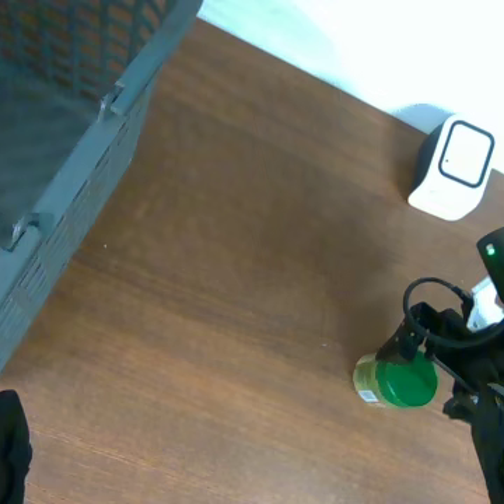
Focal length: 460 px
> Is the green lid at (409, 380) to the gripper's left or to its right?
Right
